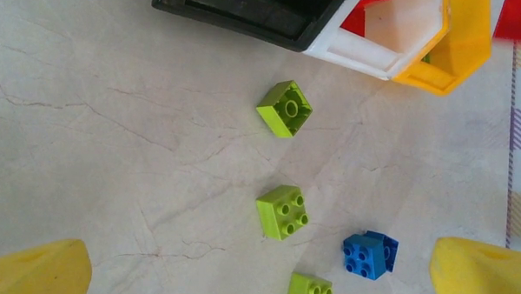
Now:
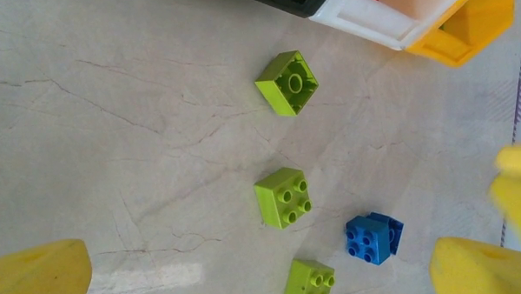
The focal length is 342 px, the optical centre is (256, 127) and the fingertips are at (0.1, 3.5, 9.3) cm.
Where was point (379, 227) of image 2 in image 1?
[374, 243]
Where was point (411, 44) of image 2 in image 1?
[397, 75]
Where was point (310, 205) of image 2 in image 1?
[307, 219]
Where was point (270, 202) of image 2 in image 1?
[270, 215]
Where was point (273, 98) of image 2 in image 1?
[272, 122]
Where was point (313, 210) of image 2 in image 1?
[310, 225]
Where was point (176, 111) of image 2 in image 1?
[187, 132]
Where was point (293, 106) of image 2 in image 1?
[290, 129]
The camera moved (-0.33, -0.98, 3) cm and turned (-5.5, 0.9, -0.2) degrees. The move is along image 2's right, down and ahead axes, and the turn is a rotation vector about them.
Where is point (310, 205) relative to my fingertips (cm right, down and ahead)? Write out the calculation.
Match in image 1: (307, 219)
Lens distortion: small
Corrected for the turn = (307, 219) rotated by (5.5, -0.9, 0.2) degrees = (300, 185)
Shift in y = 185 − 205 = -20 px
Pixels from centre = 185 − 127 = 58 px
Depth = (focal length × move down − pixels from centre × move ahead) / shift = (342 × (-0.98) − 58 × 3) / (-20) = (-335.16 − 174) / (-20) = -509.16 / (-20) = 25.5 cm
Right of the camera = (x − centre x) × depth / focal length = (310 − 256) × 25.5 / 342 = 4.0 cm
Down from the camera = (y − centre y) × depth / focal length = (205 − 127) × 25.5 / 342 = 5.8 cm
Offset = (right, down, depth) − fingertips = (4.0, 5.8, 25.5) − (0.1, 3.5, 9.3) = (3.9, 2.3, 16.2) cm
If I closed now, would that point be between the fingertips? no
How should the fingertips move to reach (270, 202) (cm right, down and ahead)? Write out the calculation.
Match in image 1: (270, 215)
Lens distortion: small
Corrected for the turn = (270, 215) rotated by (5.5, -0.9, 0.2) degrees = (264, 181)
Shift in y = 181 − 202 = -21 px
Pixels from centre = 181 − 127 = 54 px
Depth = (focal length × move down − pixels from centre × move ahead) / shift = (342 × (-0.98) − 54 × 3) / (-21) = (-335.16 − 162) / (-21) = -497.16 / (-21) = 23.7 cm
Right of the camera = (x − centre x) × depth / focal length = (270 − 256) × 23.7 / 342 = 1.0 cm
Down from the camera = (y − centre y) × depth / focal length = (202 − 127) × 23.7 / 342 = 5.2 cm
Offset = (right, down, depth) − fingertips = (1.0, 5.2, 23.7) − (0.1, 3.5, 9.3) = (0.9, 1.7, 14.4) cm
If I closed now, would that point be between the fingertips? no
